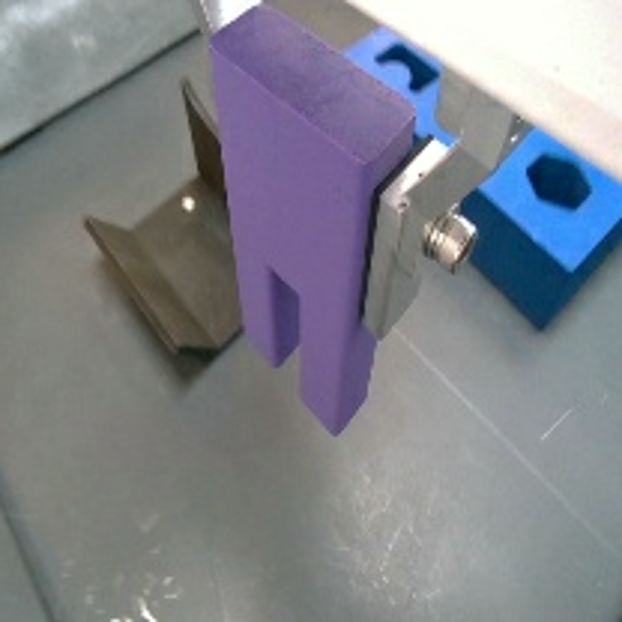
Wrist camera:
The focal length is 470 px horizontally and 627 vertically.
Prompt: Which sits in front relative to the camera, the point at [393, 130] or the point at [539, 584]?
Response: point at [393, 130]

Prompt: For my depth test, please say which of the point at [470, 441] and the point at [381, 97] is the farther object.
Response: point at [470, 441]

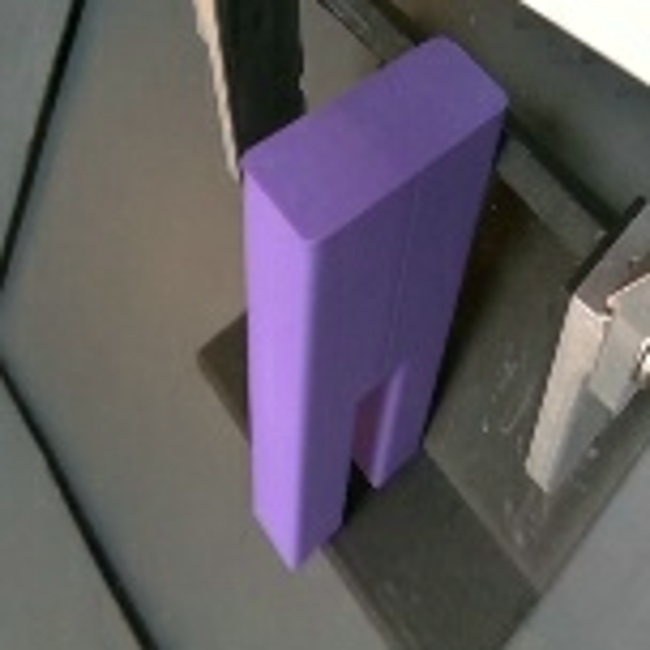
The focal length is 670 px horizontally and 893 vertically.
Prompt: Which sits in front relative to the camera, the point at [387, 519] or the point at [40, 378]?
Response: point at [387, 519]

Prompt: For my depth test, please say which of the point at [100, 70] and the point at [391, 498] is the farther object.
Response: point at [100, 70]

